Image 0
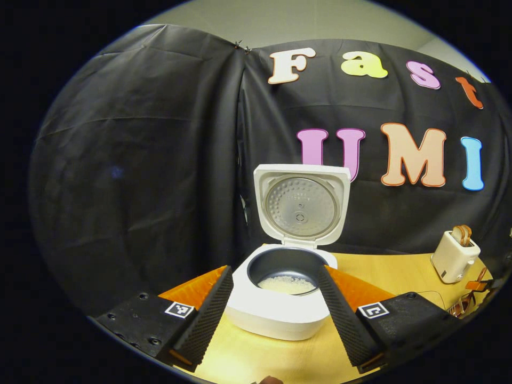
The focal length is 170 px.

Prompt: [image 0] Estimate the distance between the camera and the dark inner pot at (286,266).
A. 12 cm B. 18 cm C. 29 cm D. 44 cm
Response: D

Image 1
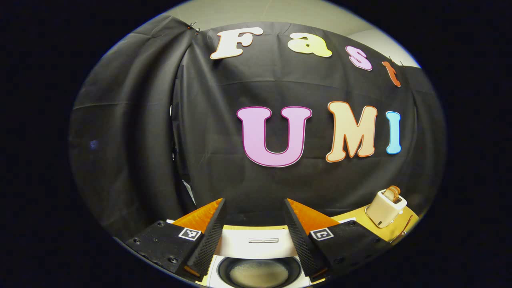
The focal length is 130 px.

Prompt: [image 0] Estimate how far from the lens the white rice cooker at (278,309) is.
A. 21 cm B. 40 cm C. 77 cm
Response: A

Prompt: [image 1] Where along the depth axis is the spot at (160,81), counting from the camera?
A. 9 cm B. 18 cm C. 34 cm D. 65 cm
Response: C

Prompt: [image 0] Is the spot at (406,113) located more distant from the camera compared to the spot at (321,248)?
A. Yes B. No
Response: B

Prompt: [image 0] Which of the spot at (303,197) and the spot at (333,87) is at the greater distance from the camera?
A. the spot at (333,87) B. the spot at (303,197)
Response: A

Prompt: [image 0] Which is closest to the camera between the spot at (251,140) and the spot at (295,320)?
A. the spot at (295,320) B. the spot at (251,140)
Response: A

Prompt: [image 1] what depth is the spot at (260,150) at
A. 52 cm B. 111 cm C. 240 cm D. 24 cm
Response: A

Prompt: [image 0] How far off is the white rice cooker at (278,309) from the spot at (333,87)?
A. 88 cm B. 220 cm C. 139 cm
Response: A

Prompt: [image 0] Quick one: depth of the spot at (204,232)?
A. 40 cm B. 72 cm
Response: B

